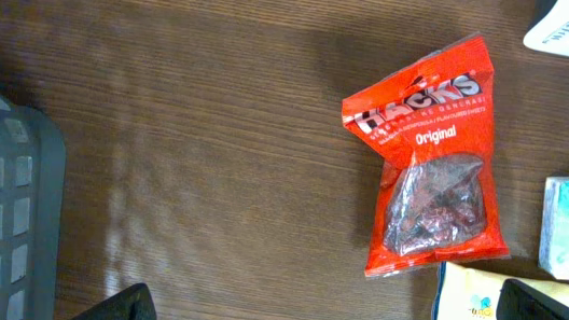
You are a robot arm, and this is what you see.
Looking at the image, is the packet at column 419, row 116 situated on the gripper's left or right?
right
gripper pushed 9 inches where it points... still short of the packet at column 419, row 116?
no
